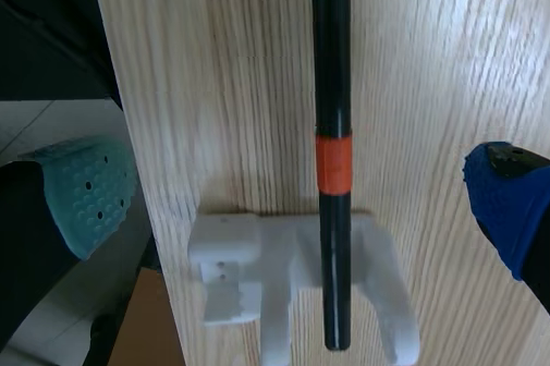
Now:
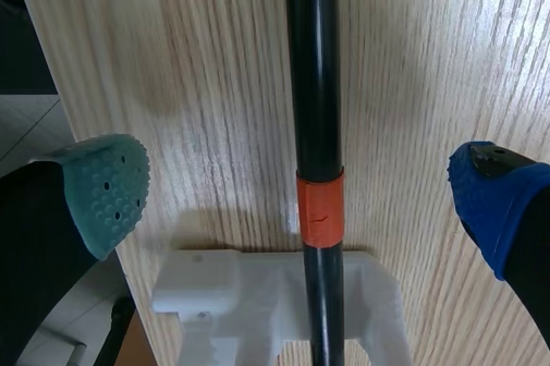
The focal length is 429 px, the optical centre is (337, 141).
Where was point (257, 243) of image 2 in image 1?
[273, 208]
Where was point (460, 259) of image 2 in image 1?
[442, 221]
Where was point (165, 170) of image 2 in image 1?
[198, 142]
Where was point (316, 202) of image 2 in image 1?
[332, 154]
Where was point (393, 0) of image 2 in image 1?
[388, 0]
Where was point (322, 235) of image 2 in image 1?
[337, 184]
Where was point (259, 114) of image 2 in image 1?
[280, 93]
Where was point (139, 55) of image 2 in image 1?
[186, 44]
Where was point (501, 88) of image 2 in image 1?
[471, 69]
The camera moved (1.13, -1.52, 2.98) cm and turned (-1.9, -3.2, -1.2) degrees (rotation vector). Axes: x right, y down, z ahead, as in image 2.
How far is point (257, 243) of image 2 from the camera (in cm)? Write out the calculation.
Match in image 1: (273, 208)
Lens distortion: small
Without the rotation = (273, 208) rotated by (1.9, 3.2, 1.2) degrees = (296, 192)
Parallax in y = 192 - 243 = -51 px
Pixels from centre = 192 - 141 = 51 px
Depth = (focal length * move down - pixels from centre * move ahead) / parallax = (429 * (-1.52) - 51 * 2.98) / (-51) = (-652.08 - 151.98) / (-51) = -804.06 / (-51) = 15.8 cm
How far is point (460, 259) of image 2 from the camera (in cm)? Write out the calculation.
Match in image 1: (442, 221)
Lens distortion: small
Without the rotation = (442, 221) rotated by (1.9, 3.2, 1.2) degrees = (466, 210)
Parallax in y = 210 - 259 = -49 px
Pixels from centre = 210 - 141 = 69 px
Depth = (focal length * move down - pixels from centre * move ahead) / parallax = (429 * (-1.52) - 69 * 2.98) / (-49) = (-652.08 - 205.62) / (-49) = -857.7 / (-49) = 17.5 cm
